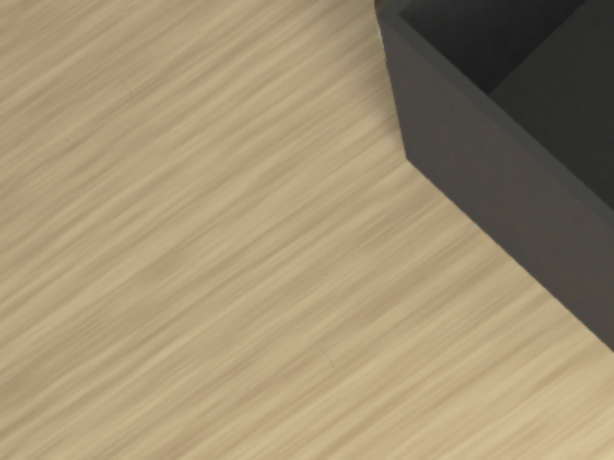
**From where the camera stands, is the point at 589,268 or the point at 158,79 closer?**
the point at 589,268

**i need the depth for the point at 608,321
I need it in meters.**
1.23 m

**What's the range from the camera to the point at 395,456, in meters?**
1.28 m

